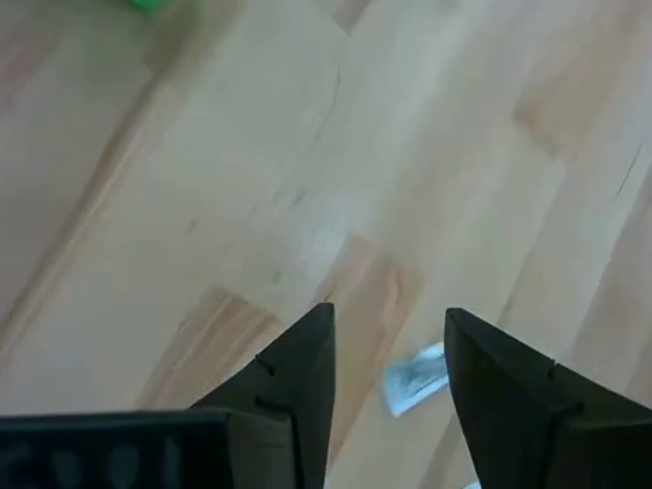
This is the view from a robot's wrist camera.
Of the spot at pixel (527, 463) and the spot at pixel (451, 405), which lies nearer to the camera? Closer: the spot at pixel (527, 463)
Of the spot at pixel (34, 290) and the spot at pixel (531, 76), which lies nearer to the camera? Closer: the spot at pixel (34, 290)
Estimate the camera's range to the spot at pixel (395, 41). Roughly 23.4 cm from the viewpoint.
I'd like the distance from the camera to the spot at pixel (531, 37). Estimated at 25.8 cm.
